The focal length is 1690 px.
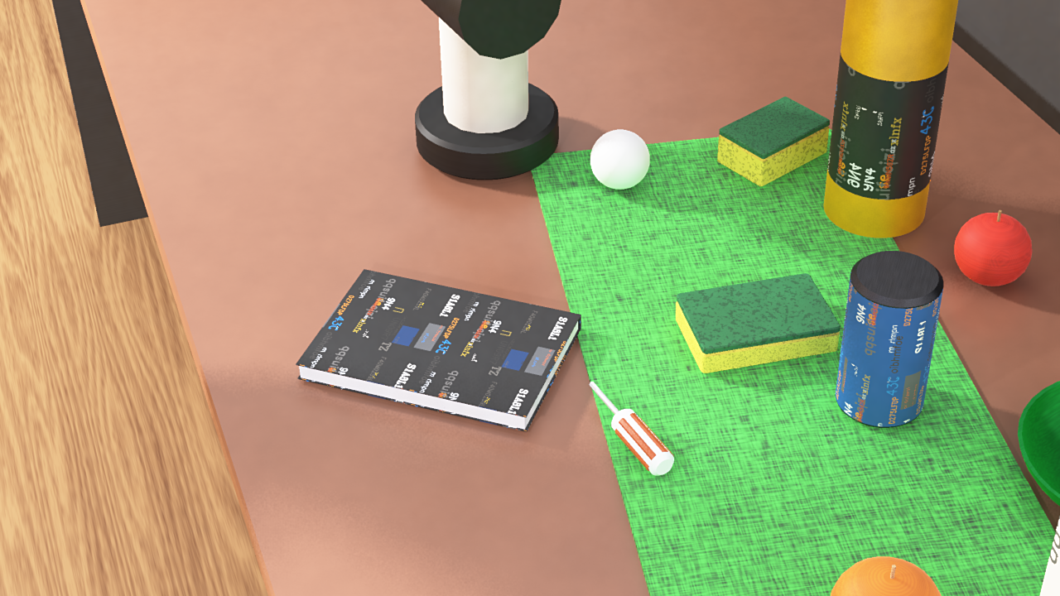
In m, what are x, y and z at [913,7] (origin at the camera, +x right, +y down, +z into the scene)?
(0.298, -0.227, 1.319)

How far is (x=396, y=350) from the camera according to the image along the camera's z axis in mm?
1322

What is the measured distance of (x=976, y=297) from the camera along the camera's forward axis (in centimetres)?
139.3

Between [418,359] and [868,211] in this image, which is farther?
[868,211]

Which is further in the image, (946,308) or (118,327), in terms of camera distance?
(118,327)

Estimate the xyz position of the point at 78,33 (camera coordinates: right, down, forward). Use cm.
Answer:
(-68.3, -40.0, 256.1)

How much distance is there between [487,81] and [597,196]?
0.464 ft

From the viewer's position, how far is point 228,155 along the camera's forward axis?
1.58 meters

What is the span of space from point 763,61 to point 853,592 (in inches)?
30.21

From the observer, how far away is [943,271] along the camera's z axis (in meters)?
1.42

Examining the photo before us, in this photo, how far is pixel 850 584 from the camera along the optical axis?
3.495ft

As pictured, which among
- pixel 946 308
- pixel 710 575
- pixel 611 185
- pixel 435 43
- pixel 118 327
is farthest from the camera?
pixel 118 327

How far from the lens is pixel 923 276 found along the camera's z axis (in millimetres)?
1211

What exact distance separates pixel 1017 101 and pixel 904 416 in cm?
50.5

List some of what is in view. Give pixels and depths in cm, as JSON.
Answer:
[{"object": "sponge", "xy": [757, 323], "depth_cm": 132.5}, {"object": "can", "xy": [888, 338], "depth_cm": 120.9}]

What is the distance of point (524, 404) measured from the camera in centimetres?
127.0

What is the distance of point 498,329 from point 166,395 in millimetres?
1211

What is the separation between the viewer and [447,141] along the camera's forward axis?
1522 mm
